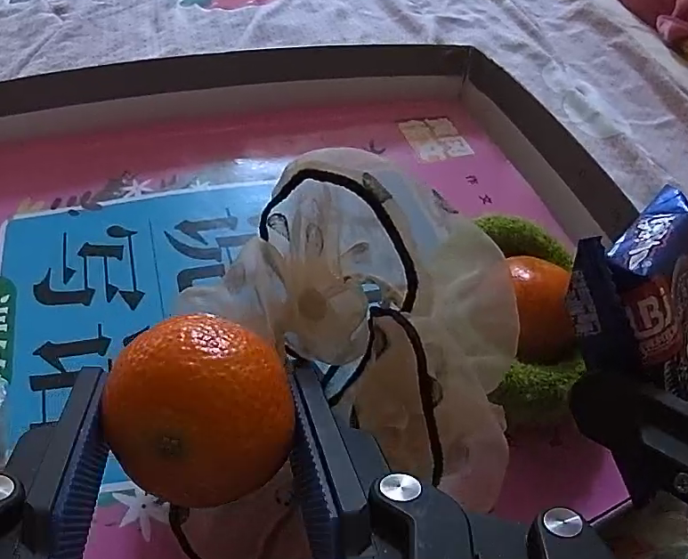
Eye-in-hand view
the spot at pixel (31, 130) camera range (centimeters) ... 21.1
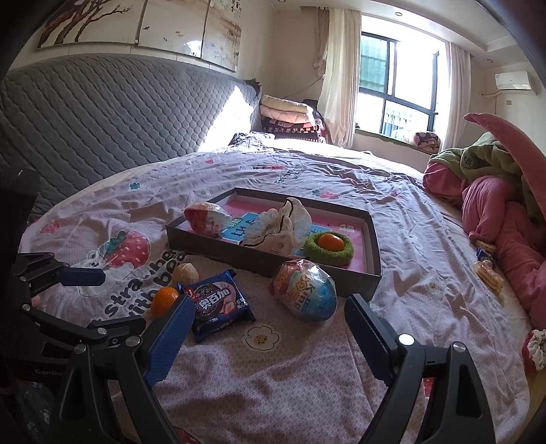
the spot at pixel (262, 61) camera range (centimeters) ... 189.9
